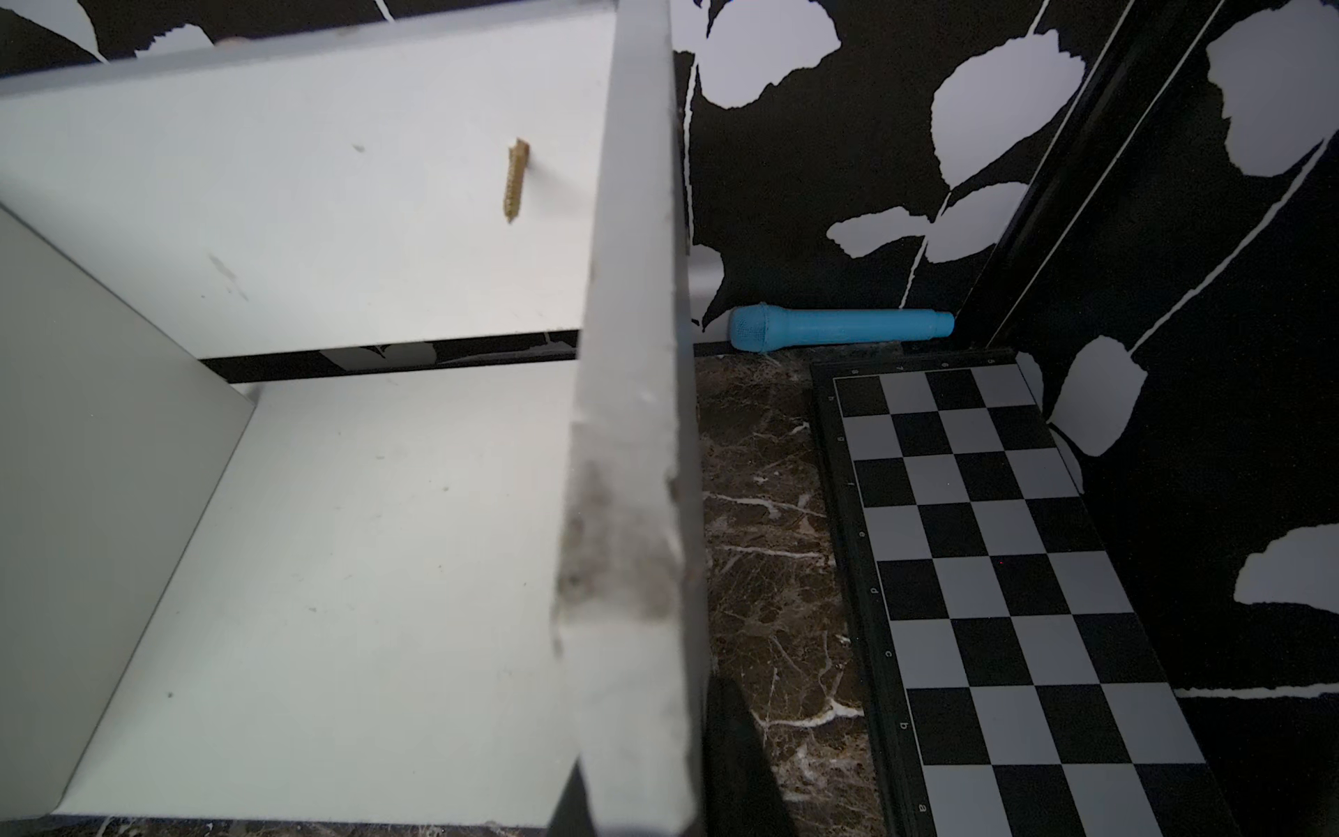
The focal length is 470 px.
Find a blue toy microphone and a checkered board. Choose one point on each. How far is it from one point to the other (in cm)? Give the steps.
Blue toy microphone: at (764, 326), depth: about 47.1 cm
Checkered board: at (1029, 734), depth: about 28.8 cm
Offset in the image plane: about 29.8 cm
Depth offset = 47.1 - 28.8 = 18.3 cm
Total distance = sqrt(offset in the image plane^2 + depth offset^2) = sqrt(29.8^2 + 18.3^2) = 35.0 cm
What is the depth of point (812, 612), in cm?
37.4
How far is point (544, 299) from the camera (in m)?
0.162
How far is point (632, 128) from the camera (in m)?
0.079
